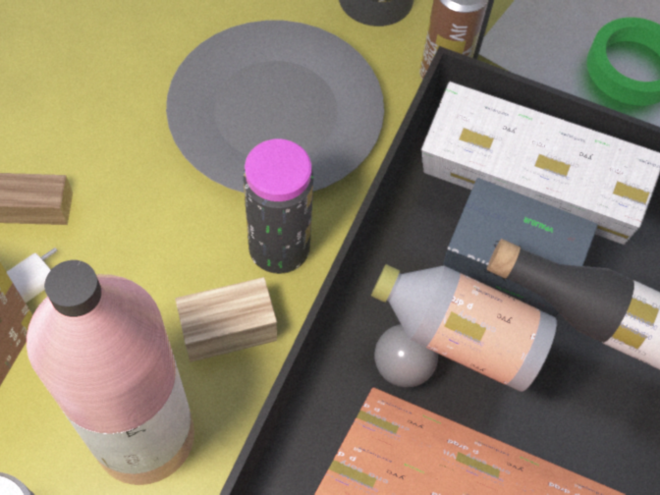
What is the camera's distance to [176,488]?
79.2 centimetres

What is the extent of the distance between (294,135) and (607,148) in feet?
1.05

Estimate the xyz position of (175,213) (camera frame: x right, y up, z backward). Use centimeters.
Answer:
(-15.4, 3.4, -91.7)

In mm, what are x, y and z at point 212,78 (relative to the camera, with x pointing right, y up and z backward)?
(-126, 182, -987)

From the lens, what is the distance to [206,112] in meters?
0.97

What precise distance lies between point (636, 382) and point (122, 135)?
1.862 ft

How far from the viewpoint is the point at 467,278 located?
0.78 metres

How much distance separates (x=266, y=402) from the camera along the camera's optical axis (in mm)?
753

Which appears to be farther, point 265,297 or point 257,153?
point 265,297

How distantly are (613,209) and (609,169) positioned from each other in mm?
37

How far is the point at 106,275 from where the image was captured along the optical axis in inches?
24.12

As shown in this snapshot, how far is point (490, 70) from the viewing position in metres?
0.92

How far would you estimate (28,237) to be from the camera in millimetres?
898

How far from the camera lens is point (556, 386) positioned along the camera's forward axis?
33.30 inches

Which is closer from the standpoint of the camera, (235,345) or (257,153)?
(257,153)

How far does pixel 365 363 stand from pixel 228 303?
13.9cm

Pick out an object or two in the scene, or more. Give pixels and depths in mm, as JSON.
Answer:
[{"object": "block", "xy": [15, 197], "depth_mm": 877}, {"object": "plate", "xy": [274, 100], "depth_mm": 982}]
